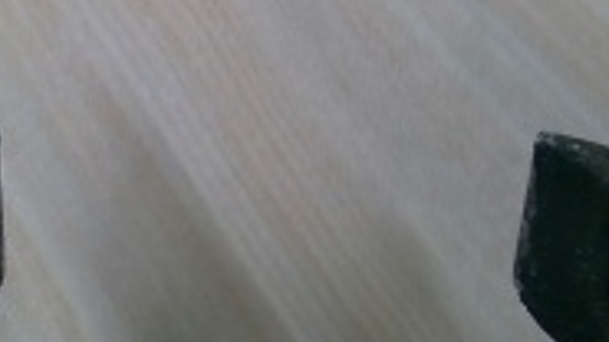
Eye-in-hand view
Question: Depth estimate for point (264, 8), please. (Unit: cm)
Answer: 14.5

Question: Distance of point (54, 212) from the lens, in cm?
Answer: 13.5

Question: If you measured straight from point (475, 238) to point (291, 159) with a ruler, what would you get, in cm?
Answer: 3.7

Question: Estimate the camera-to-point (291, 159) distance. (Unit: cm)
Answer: 14.0

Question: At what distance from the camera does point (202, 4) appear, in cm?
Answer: 14.3

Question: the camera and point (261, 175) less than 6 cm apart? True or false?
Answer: false

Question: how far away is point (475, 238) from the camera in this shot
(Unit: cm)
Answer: 14.1

